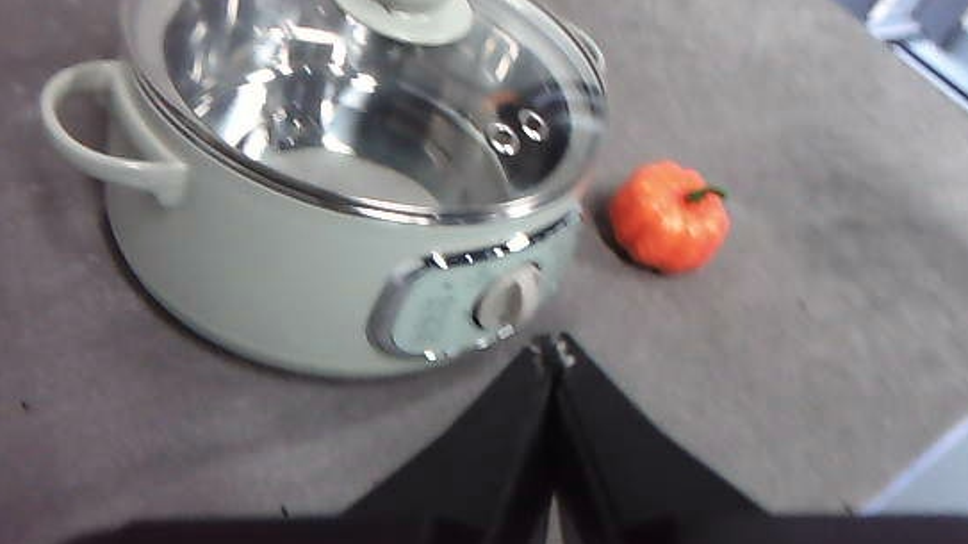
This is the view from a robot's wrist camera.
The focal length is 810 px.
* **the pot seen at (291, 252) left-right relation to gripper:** left
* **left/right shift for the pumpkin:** 8.2 cm right
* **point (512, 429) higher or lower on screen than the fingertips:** lower
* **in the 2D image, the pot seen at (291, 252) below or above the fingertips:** above
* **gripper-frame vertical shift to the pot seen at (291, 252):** 6.8 cm down
